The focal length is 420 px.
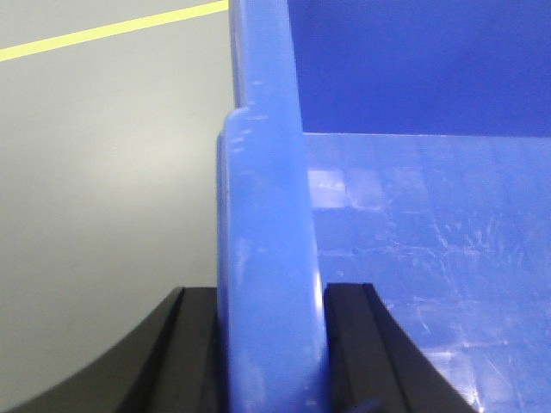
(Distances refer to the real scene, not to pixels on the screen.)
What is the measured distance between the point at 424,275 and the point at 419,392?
0.230 m

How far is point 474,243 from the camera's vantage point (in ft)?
0.989

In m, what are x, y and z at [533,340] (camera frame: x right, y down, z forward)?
(0.180, 0.102, 0.285)

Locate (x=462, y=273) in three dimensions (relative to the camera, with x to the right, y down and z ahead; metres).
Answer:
(0.135, 0.057, 0.289)

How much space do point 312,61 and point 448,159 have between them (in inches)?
5.82

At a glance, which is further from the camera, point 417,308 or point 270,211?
point 417,308

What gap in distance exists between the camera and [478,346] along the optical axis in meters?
0.273

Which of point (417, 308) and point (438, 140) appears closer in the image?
point (417, 308)

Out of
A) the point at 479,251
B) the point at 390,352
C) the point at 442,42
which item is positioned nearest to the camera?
the point at 390,352

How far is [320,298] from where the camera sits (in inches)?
3.46

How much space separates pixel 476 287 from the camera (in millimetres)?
288

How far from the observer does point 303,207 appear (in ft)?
0.308

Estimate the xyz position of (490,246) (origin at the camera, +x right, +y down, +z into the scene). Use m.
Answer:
(0.160, 0.041, 0.303)

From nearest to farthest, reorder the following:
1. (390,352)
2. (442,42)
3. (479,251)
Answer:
(390,352)
(442,42)
(479,251)

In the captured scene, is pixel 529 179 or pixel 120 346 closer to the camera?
pixel 120 346

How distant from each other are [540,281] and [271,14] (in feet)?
0.933

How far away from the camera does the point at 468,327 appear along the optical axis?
0.271 meters

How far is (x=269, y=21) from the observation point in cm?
11.7

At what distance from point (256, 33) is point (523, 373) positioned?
283 mm

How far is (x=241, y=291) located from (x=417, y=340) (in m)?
0.227

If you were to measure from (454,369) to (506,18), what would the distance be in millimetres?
206

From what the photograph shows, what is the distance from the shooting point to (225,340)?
0.085 metres

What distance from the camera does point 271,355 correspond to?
81mm
